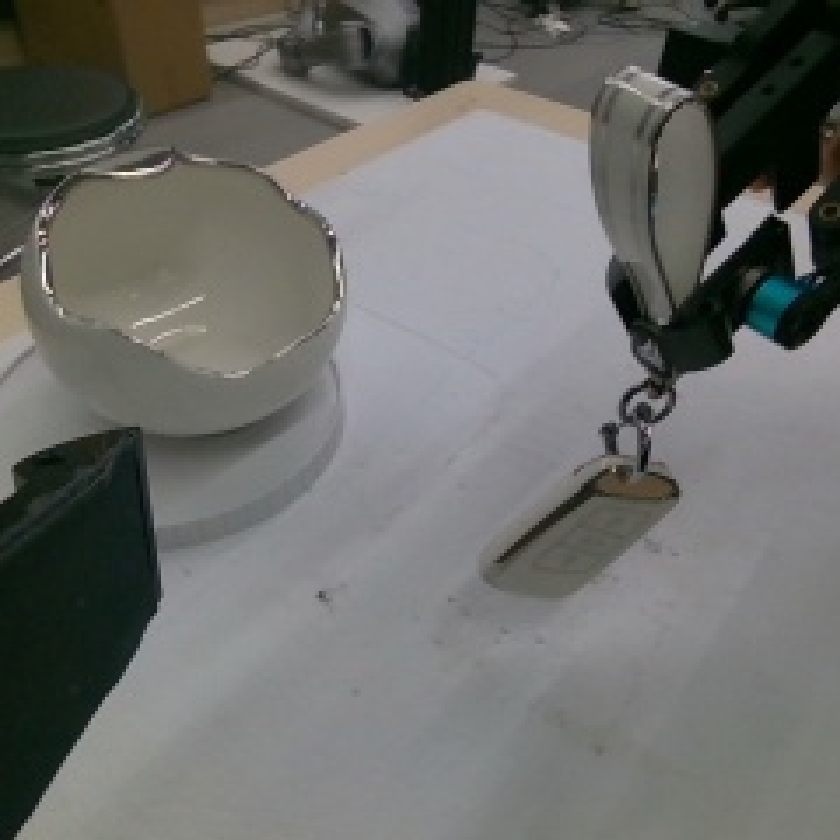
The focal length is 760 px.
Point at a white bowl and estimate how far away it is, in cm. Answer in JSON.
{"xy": [183, 285], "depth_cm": 37.6}
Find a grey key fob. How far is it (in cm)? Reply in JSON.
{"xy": [610, 498], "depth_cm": 24.3}
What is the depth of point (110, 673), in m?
0.081
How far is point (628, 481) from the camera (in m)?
0.242
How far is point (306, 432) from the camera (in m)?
0.359
